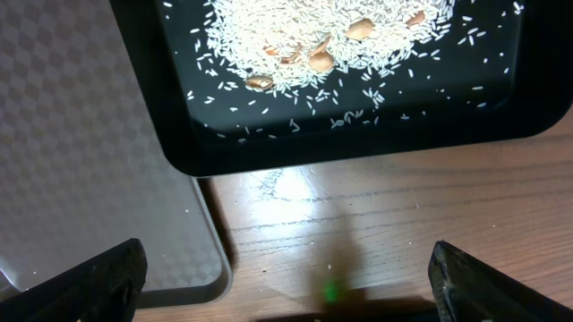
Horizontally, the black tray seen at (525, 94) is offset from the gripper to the right.
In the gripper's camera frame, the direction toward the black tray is up.
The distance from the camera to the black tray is twenty centimetres.
